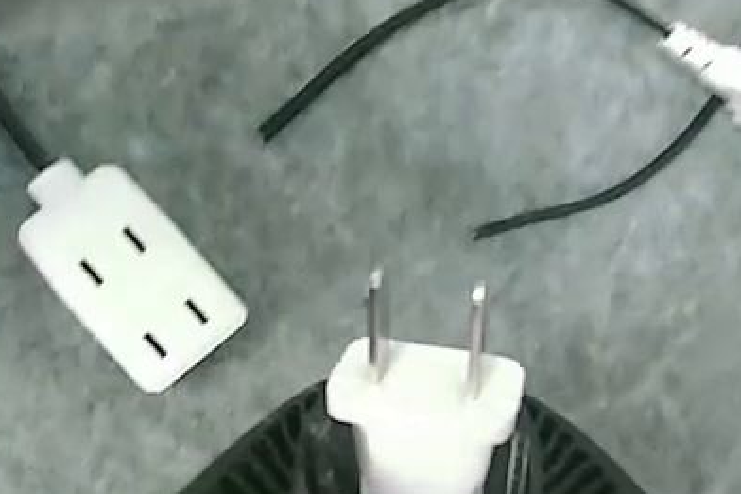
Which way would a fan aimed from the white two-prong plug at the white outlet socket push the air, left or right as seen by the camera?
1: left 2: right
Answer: 1
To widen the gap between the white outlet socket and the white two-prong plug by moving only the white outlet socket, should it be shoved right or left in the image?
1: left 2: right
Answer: 1
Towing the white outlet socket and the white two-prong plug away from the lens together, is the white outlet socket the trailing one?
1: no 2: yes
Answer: 1
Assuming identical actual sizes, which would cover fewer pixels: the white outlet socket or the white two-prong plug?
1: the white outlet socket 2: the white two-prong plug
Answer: 1
